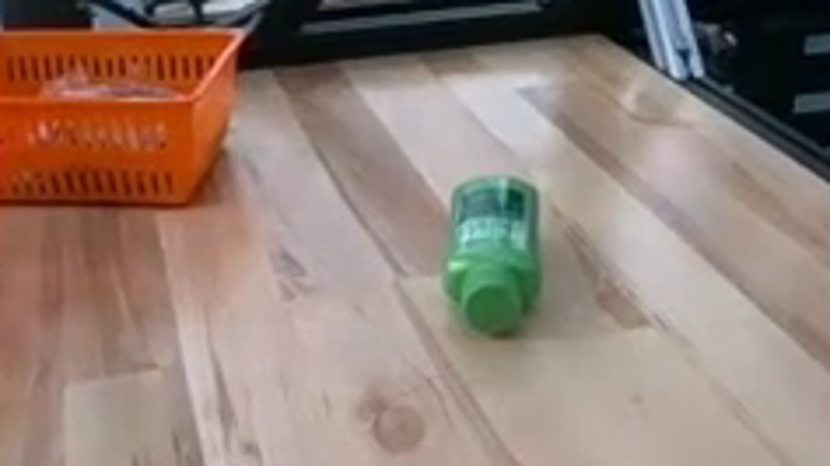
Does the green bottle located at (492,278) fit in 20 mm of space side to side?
no

